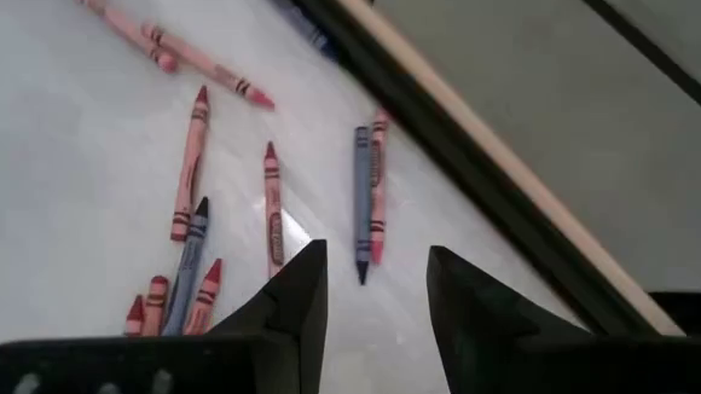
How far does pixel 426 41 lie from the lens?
3.846ft

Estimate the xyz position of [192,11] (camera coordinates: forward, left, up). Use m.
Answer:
(0.242, 0.100, 0.117)

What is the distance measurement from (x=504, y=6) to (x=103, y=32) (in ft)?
4.266

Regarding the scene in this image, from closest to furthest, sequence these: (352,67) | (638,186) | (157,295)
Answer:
1. (157,295)
2. (352,67)
3. (638,186)

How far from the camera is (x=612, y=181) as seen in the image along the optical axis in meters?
1.135

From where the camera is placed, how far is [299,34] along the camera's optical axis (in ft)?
0.810

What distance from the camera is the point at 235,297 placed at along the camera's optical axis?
0.203 meters

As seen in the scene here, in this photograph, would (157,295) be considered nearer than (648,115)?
Yes

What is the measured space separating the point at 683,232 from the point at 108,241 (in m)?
1.418

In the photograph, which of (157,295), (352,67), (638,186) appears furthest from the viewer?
(638,186)

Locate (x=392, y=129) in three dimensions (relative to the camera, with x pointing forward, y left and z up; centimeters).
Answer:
(23.6, -2.5, 4.0)

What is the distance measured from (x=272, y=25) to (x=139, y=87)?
0.089 m

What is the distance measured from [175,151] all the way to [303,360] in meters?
0.187

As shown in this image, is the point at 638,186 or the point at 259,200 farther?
the point at 638,186

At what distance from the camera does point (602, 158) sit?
1149 millimetres

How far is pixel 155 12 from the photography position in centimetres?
23.9

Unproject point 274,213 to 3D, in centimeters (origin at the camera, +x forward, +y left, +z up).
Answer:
(21.2, 4.1, -0.9)

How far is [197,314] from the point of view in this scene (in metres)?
0.193

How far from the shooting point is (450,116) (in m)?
0.230

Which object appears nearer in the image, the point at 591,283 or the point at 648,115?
the point at 591,283

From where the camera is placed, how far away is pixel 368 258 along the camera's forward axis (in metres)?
0.211

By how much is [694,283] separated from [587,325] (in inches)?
47.48

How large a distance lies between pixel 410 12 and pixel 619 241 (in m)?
0.891
